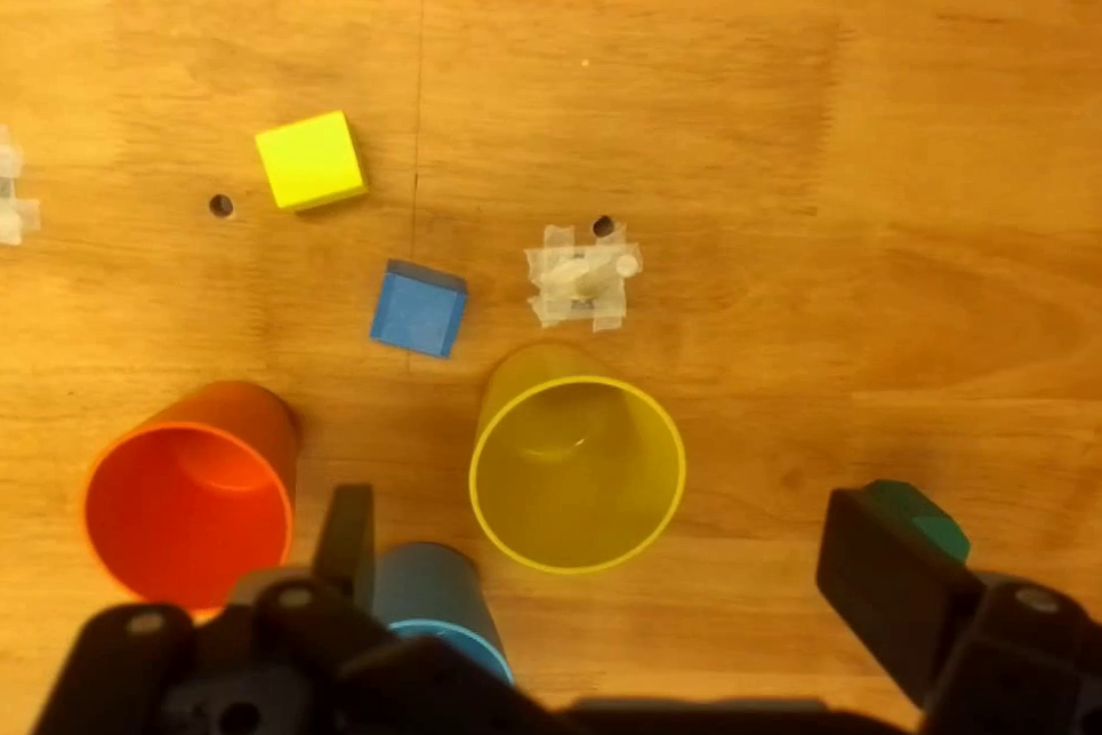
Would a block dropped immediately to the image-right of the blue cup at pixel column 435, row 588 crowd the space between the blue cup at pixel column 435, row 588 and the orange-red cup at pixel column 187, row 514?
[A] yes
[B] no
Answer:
B
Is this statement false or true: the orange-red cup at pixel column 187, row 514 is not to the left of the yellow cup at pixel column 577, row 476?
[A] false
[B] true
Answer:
A
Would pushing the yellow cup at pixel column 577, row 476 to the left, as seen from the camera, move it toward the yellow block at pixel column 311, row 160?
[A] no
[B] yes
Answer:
B
